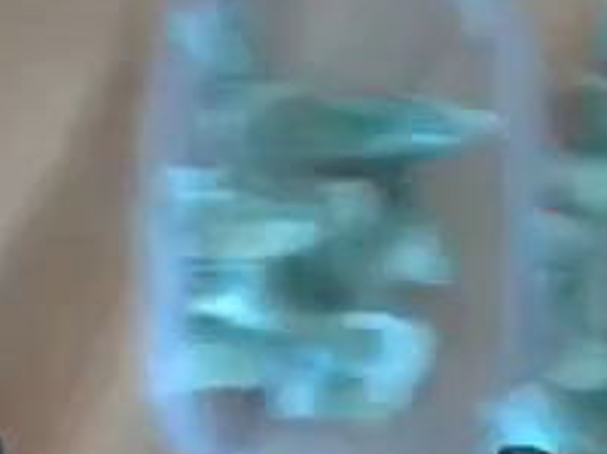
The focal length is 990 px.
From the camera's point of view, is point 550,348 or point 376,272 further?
point 550,348

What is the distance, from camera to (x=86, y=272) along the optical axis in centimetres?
26.7

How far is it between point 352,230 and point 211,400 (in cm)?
6.1

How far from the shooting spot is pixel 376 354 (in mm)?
261

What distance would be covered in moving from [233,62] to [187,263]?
2.44 inches

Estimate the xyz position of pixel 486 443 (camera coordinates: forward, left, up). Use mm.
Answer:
(302, -54, -66)

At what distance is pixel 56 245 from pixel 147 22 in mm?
70

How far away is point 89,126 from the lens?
0.274 m

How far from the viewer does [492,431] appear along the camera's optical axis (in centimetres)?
30.1

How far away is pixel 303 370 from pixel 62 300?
69mm

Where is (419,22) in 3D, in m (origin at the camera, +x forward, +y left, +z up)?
(0.318, -0.034, 0.062)

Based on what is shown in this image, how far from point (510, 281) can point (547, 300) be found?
0.012 meters

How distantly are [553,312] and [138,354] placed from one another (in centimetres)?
12.9

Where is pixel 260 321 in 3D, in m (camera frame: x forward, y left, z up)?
(0.260, 0.012, -0.025)

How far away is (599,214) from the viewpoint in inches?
12.53

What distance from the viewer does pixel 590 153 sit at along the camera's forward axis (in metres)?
0.323

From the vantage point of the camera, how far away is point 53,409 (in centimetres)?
25.7

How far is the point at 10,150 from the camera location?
0.264m

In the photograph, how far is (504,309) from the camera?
312 millimetres
